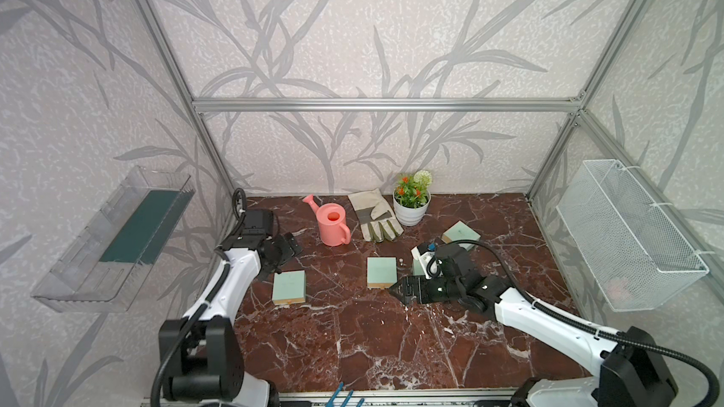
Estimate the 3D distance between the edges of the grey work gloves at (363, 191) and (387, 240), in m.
0.239
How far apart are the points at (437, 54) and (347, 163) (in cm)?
47.1
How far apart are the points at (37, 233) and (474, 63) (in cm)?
105.5
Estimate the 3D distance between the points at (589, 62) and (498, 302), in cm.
78.1
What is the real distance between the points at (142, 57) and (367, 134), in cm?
63.8
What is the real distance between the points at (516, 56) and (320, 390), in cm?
104.7
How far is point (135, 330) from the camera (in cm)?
76.7
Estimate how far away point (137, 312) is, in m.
0.769
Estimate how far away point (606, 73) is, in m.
0.874
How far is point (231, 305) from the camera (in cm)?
50.0
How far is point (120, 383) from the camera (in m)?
0.715
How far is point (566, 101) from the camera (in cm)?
96.0
